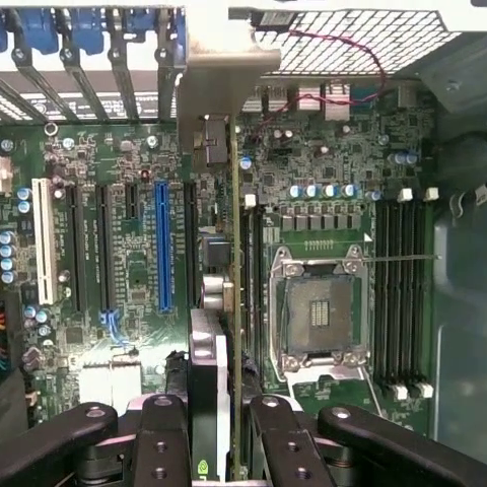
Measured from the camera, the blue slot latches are 16 cm away.
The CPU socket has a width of 8 cm.
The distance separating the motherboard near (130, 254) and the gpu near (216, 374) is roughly 18 cm.
